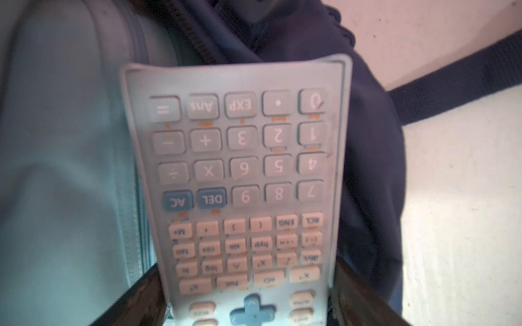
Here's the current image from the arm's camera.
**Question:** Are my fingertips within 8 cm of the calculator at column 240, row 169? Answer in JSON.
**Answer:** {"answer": true}

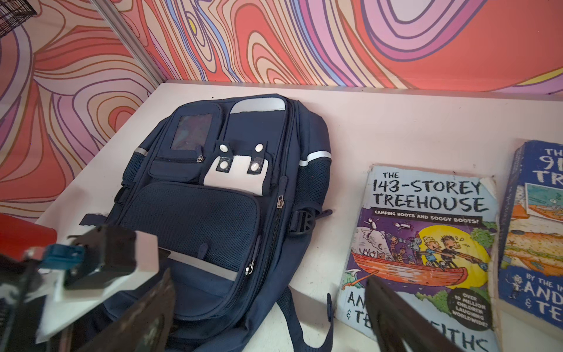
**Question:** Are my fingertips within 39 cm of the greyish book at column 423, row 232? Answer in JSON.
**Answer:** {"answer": true}

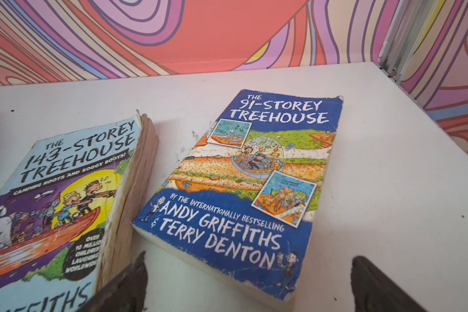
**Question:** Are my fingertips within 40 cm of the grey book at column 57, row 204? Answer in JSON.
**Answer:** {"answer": true}

